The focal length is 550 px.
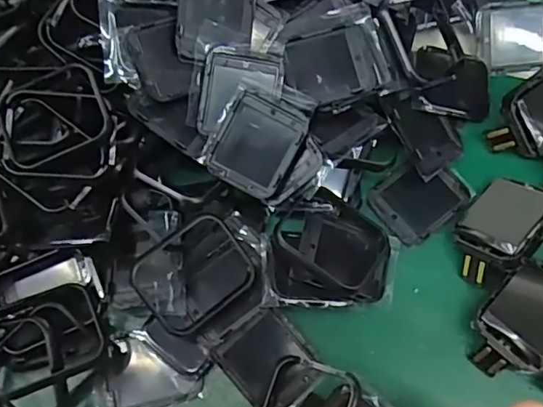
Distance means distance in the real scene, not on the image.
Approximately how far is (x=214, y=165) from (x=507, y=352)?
0.139 metres

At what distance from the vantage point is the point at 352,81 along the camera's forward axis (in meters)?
0.242

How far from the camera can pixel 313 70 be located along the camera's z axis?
242 millimetres

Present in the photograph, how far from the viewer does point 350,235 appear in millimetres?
244

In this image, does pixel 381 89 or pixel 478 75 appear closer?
pixel 381 89

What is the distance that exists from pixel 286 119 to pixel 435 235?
8.4cm

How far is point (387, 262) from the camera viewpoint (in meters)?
0.241

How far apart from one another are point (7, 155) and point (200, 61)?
87 millimetres

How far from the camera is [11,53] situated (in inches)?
9.69

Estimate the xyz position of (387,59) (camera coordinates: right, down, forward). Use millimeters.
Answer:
(51, -64, 243)

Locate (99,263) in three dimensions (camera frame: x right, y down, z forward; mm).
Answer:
(-73, 26, 235)

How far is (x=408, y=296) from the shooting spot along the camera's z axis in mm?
239

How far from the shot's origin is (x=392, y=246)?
0.244 metres

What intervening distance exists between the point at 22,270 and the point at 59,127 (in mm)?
62

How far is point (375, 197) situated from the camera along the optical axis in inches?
9.94

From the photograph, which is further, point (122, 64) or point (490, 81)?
point (490, 81)

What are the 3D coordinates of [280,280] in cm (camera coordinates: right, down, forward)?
(0.4, 3.2, 22.8)

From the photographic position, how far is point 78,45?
0.251 meters

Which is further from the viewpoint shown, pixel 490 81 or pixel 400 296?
pixel 490 81

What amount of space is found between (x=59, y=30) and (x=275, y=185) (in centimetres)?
11.7
